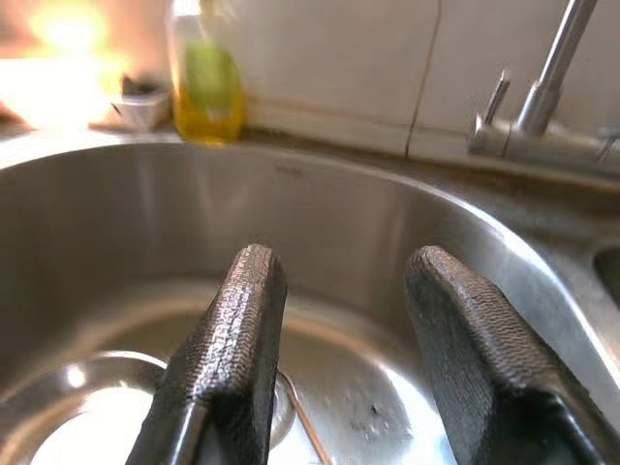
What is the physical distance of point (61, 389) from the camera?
0.358 meters

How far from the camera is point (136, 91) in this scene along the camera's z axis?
0.436m

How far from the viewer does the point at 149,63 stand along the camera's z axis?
0.443 m

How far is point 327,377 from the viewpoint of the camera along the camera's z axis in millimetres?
410

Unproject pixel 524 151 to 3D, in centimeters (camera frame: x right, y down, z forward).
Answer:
(16.5, -5.8, 30.1)

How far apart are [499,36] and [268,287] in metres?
0.385

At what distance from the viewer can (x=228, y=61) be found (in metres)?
0.368

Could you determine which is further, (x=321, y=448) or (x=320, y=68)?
(x=320, y=68)

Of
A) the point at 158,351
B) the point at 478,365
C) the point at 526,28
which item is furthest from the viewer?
the point at 158,351

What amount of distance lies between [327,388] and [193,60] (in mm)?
347

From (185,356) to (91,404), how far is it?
0.372 m

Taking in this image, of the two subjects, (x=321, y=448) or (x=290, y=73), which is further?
(x=290, y=73)

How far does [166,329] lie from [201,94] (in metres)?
0.254

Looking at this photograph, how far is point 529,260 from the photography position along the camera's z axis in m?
0.286

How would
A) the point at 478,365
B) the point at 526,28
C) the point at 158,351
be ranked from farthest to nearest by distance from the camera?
the point at 158,351 > the point at 526,28 > the point at 478,365

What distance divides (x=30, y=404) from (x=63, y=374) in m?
0.033

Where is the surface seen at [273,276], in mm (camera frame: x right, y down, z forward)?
(-8, 10, 83)

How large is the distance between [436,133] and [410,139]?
2.7 centimetres

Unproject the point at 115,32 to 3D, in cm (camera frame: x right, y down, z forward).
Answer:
(-21.5, -21.7, 43.6)

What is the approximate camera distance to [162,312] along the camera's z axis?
1.463 ft

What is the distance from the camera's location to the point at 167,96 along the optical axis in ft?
1.395

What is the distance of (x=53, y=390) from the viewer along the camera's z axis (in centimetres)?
35.5

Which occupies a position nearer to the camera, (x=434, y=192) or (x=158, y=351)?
(x=434, y=192)
